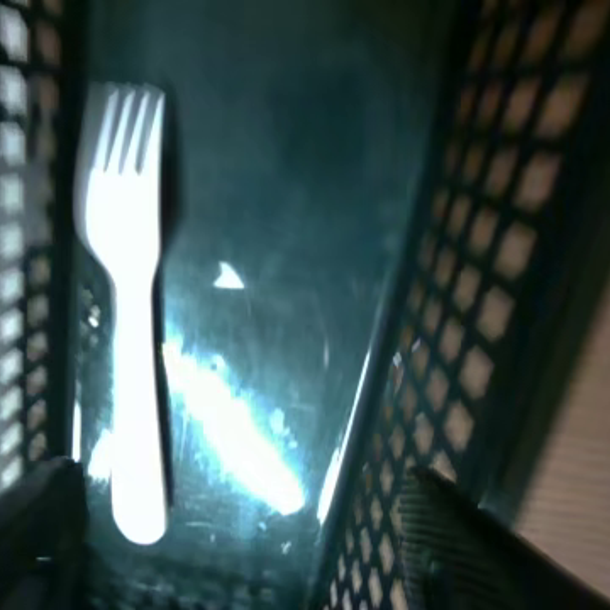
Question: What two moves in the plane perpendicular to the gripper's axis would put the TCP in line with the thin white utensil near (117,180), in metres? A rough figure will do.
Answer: left 0.04 meters, then up 0.04 meters

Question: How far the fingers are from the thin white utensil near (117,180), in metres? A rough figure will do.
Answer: 0.11 meters

